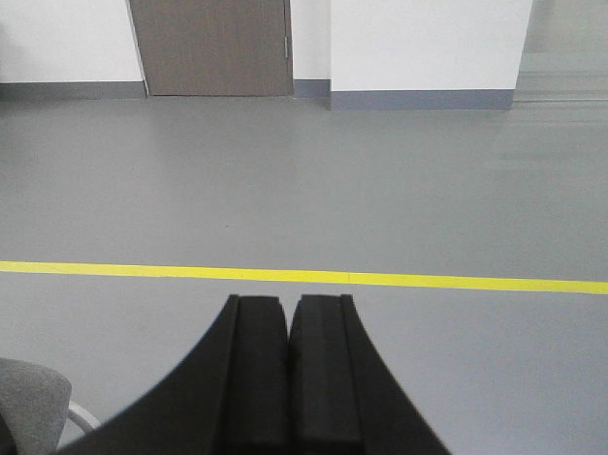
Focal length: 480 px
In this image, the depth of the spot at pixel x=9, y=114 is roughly 2847 millimeters.
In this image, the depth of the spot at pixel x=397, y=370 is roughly 1198 millimeters.
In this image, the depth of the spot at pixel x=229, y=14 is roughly 2659 millimeters.
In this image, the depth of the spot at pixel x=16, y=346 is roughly 1310 millimeters.
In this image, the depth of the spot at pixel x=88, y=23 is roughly 2757 millimeters.
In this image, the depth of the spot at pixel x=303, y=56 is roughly 2741 millimeters.
